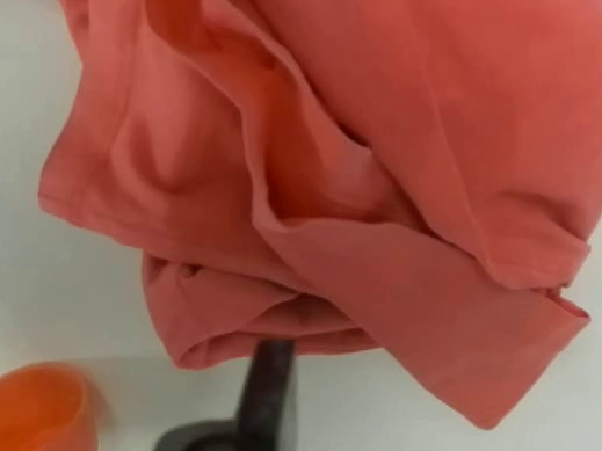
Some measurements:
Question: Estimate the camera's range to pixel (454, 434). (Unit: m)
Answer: ~0.444 metres.

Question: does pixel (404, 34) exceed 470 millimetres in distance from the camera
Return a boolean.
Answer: False

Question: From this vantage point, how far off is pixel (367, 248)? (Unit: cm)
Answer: ~27.4 centimetres.

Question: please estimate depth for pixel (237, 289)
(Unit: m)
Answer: ~0.286 metres.

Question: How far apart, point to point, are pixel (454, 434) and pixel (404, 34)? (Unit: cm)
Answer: ~25.6 centimetres.

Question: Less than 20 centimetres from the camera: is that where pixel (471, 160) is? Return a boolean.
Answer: False

